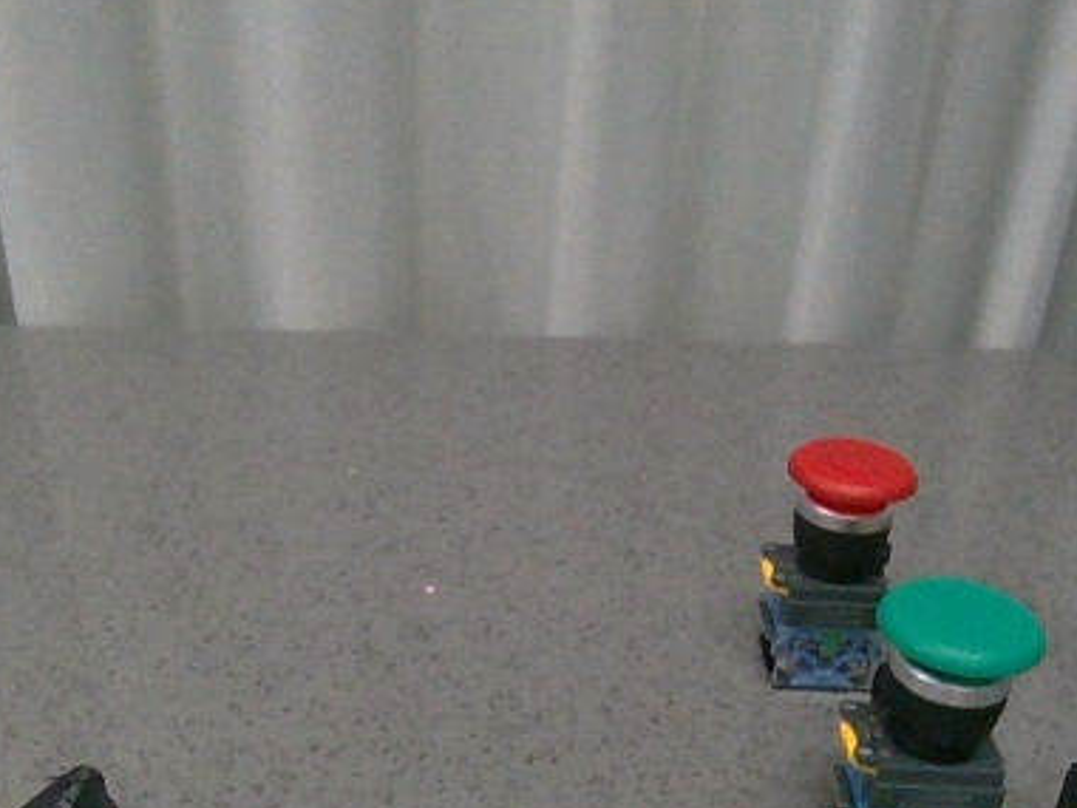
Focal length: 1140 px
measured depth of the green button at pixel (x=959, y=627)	0.258 m.
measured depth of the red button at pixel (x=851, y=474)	0.340 m.
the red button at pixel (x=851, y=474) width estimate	0.036 m.
